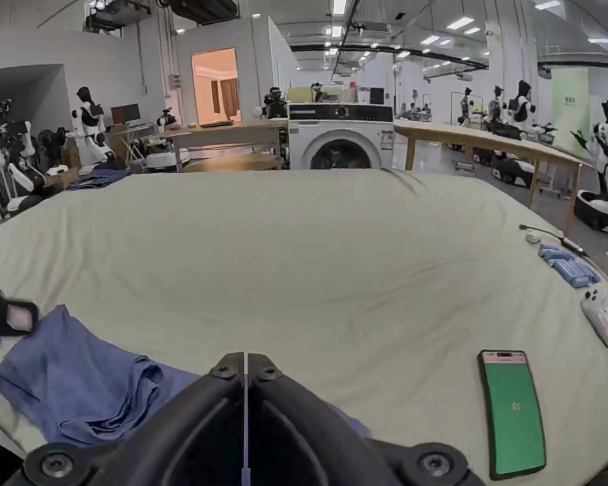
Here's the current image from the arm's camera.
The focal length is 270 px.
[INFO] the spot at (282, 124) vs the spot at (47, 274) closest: the spot at (47, 274)
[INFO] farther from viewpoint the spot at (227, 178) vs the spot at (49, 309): the spot at (227, 178)
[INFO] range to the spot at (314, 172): 105 cm
